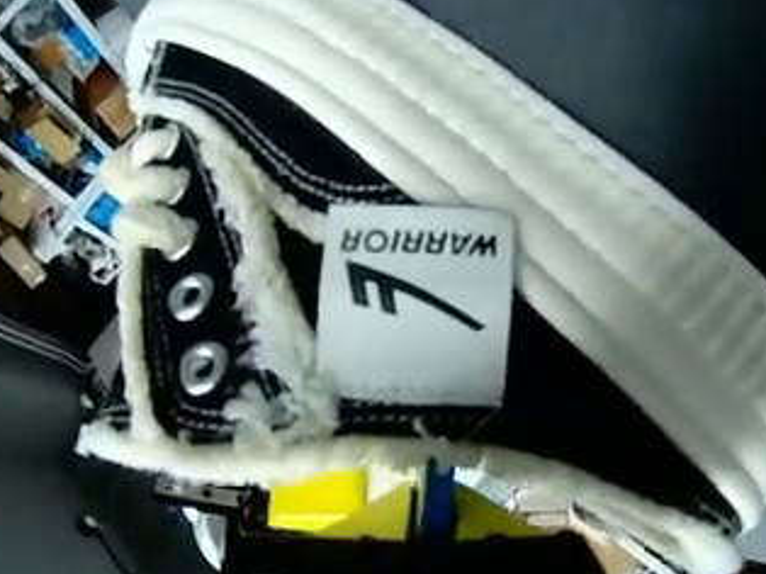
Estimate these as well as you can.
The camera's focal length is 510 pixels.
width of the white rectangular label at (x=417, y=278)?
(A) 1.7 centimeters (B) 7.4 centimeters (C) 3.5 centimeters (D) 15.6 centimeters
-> C
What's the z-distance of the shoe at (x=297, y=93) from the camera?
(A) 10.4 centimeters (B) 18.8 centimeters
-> A
